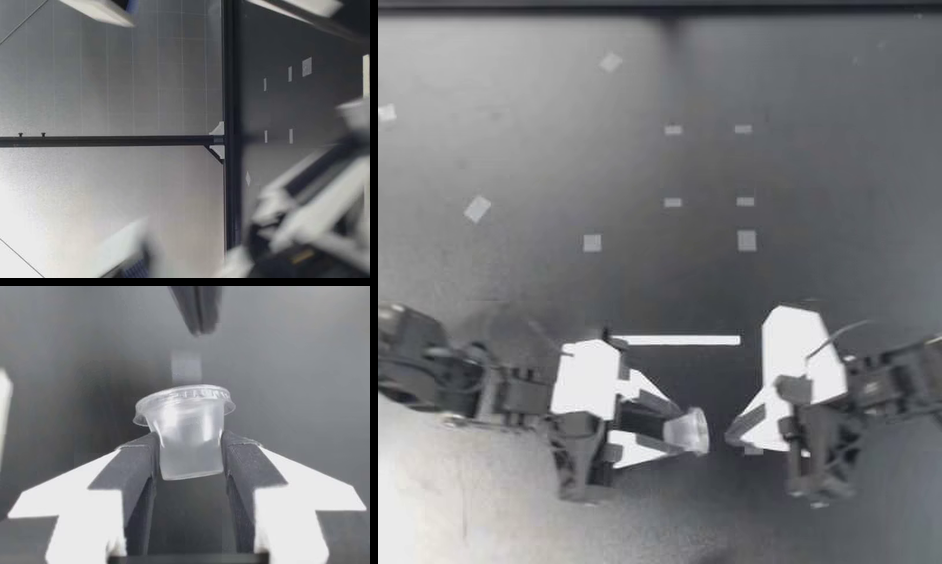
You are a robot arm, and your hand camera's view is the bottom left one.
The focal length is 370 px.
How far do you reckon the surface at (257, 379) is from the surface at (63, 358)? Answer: 124 millimeters
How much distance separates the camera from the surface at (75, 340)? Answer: 238 millimeters
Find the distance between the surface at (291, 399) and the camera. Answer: 240 millimeters
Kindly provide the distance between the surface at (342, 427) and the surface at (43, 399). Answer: 184 millimeters
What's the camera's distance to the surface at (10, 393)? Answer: 215 millimeters
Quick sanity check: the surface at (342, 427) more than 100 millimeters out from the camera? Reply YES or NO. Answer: YES
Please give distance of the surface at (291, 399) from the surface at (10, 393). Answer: 172 millimeters
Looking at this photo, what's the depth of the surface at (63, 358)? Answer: 230 millimeters
